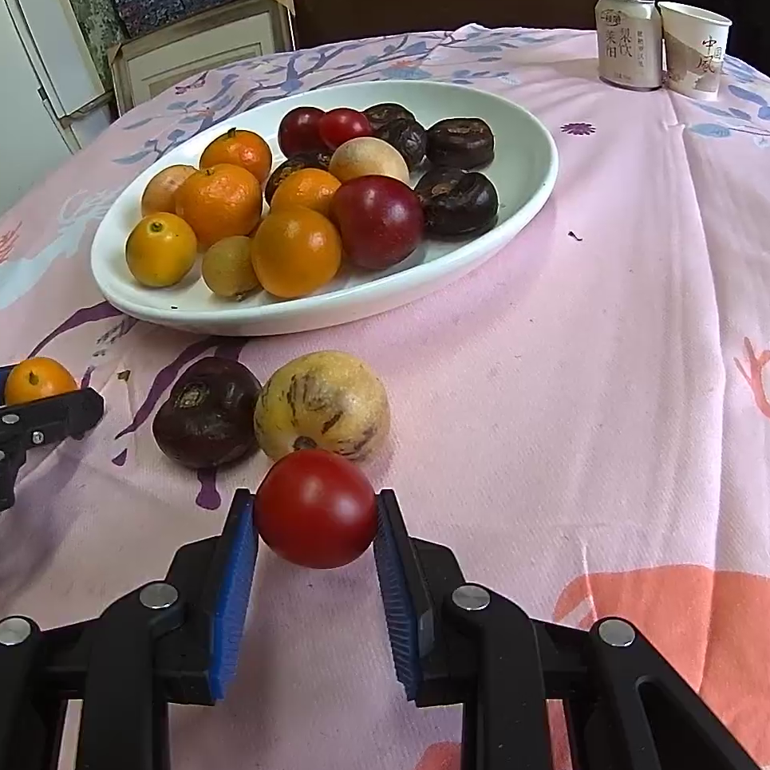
**Would the lens need a longer focus distance for the red tomato at pixel (315, 504) than for the dark brown fruit at pixel (457, 140)?**
No.

**To drag a selection box from the center of the red tomato at pixel (315, 504) to the center of the dark brown fruit at pixel (457, 140) in top-origin pixel coordinates, would the y displacement be positive or negative?**
Negative.

**From the camera's view, which side of the dark brown fruit at pixel (457, 140) should you push, right or left, to slide it toward the red tomato at pixel (315, 504)?**
Right.

**Sweeping the dark brown fruit at pixel (457, 140) closer to the red tomato at pixel (315, 504): fingers go on which side of the dark brown fruit at pixel (457, 140), right or left, in the camera view?**
Right.

**If the dark brown fruit at pixel (457, 140) were perfectly sharp in this shot, would any blur on the red tomato at pixel (315, 504) come from it being behind the focus or in front of the focus?**
In front of the focus.

